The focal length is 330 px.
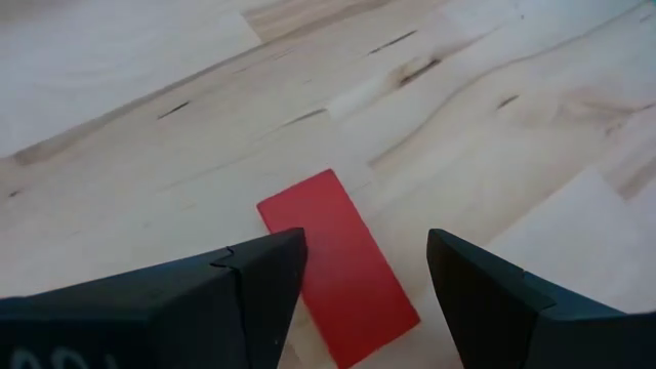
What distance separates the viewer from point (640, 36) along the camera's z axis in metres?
0.144

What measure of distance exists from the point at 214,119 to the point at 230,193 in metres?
0.029

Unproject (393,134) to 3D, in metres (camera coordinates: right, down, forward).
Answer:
(0.023, -0.020, 0.124)

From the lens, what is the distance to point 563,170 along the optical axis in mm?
123

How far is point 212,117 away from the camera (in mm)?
122

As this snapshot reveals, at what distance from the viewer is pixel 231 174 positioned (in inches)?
4.57

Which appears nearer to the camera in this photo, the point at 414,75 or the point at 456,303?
the point at 456,303

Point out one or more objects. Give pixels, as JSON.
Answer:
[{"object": "small red block", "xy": [343, 272]}]

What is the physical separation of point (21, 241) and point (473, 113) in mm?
163

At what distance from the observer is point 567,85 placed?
0.134 metres

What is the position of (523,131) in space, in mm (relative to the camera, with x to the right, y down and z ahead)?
(74, -22, 127)

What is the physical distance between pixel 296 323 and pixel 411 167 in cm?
6.6

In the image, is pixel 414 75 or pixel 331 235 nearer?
pixel 331 235

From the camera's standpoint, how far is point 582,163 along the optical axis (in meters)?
0.124

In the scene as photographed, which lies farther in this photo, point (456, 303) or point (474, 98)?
point (474, 98)

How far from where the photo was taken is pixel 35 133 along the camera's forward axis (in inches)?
4.62

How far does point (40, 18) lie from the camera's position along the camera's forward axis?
0.132m

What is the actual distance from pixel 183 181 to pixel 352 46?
8.4 cm
